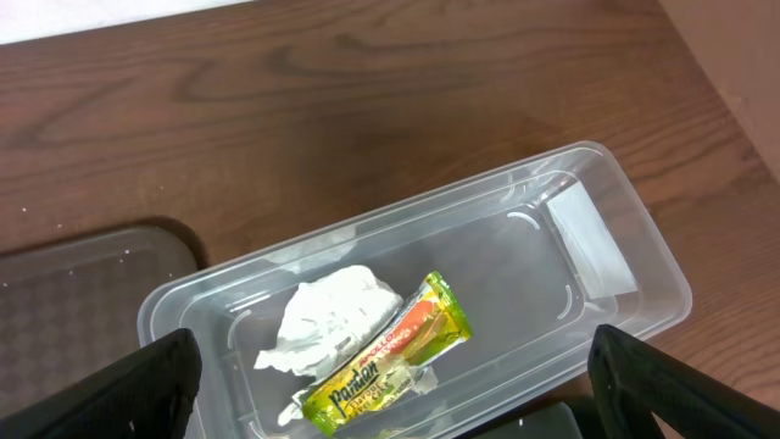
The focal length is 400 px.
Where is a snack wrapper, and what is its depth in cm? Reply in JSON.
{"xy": [429, 327], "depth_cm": 28.1}
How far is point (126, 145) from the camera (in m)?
0.35
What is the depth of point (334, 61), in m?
0.39
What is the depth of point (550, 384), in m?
0.23
